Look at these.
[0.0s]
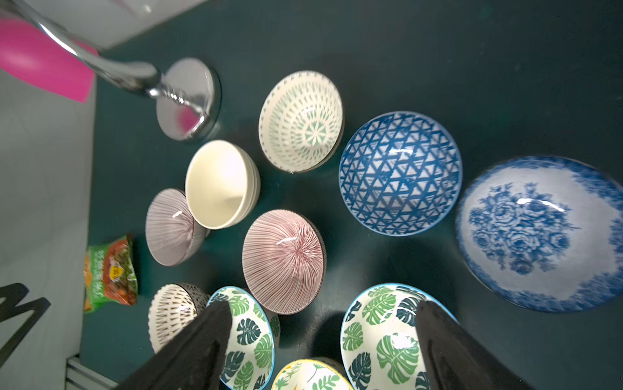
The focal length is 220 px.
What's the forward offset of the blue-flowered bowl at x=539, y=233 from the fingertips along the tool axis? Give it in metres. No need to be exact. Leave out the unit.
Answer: 0.11
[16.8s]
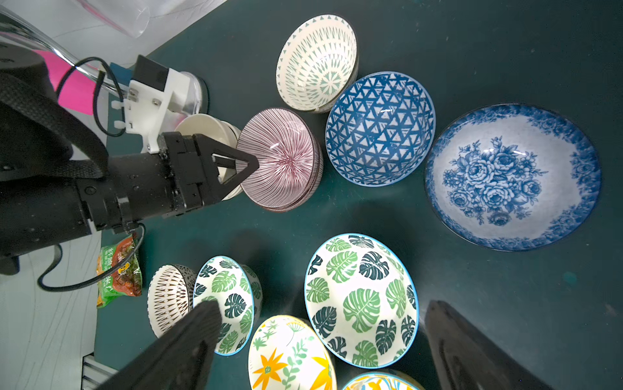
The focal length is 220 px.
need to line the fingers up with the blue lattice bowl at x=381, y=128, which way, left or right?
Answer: right
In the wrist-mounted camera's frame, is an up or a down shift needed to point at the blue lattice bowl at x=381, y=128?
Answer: up
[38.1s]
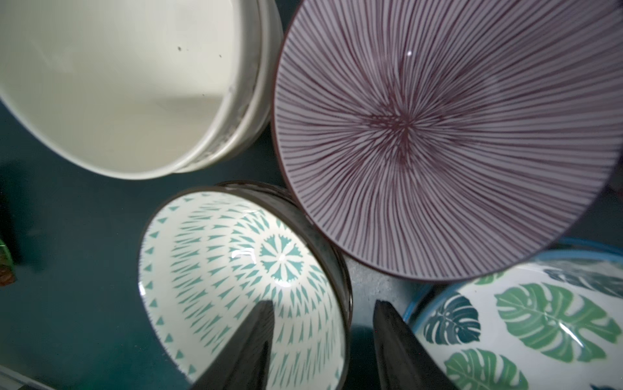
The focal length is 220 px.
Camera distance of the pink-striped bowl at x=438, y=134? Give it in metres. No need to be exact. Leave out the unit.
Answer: 0.11
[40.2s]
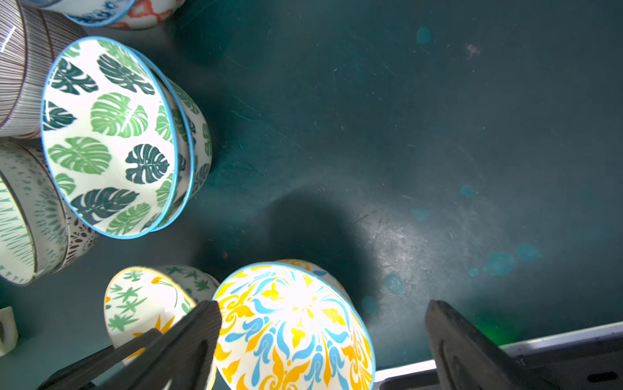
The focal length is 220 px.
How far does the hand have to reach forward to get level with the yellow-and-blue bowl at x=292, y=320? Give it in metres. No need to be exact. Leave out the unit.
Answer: 0.06
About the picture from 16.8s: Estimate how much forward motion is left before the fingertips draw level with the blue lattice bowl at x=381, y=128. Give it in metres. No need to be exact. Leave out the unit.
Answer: 0.20
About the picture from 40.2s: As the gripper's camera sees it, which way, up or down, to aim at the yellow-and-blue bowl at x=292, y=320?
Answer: down
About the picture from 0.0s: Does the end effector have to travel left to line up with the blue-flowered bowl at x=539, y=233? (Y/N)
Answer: N.
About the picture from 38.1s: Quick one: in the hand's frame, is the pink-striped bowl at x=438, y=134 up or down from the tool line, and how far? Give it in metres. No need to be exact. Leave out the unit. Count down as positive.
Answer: -0.06
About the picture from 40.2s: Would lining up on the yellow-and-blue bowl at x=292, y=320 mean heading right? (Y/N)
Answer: N.
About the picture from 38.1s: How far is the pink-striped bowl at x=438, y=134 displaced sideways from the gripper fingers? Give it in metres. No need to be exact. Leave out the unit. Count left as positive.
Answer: -0.06
